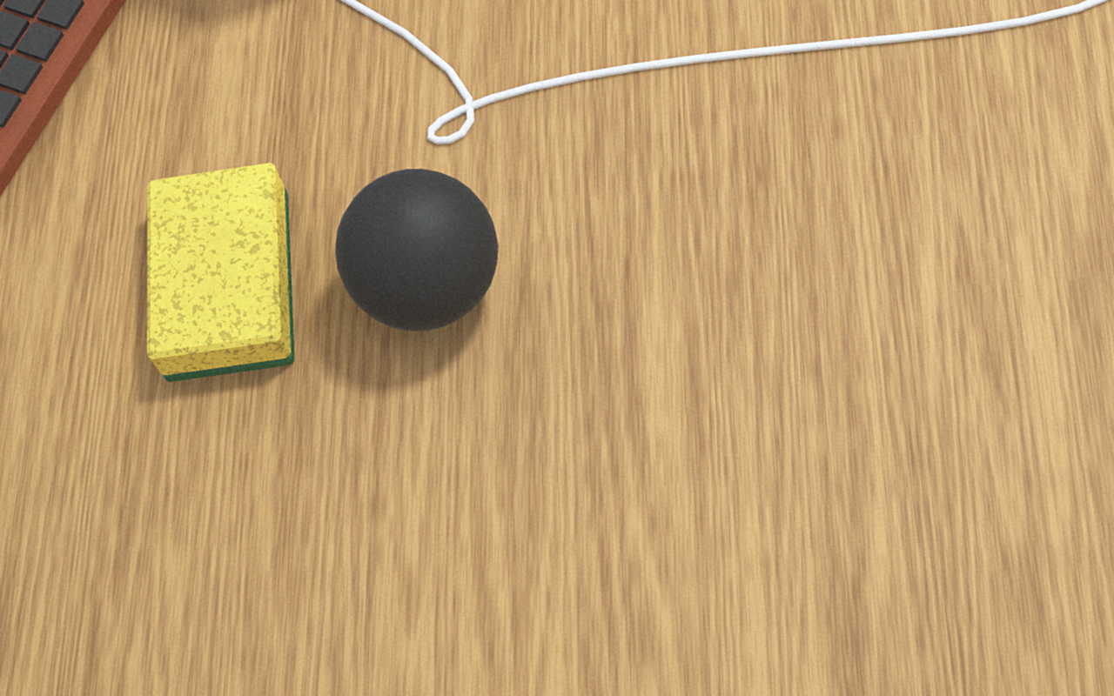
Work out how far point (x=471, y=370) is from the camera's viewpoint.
72.7 centimetres
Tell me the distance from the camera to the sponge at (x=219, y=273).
73.0 centimetres
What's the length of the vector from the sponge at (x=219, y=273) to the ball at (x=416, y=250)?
9.8 centimetres
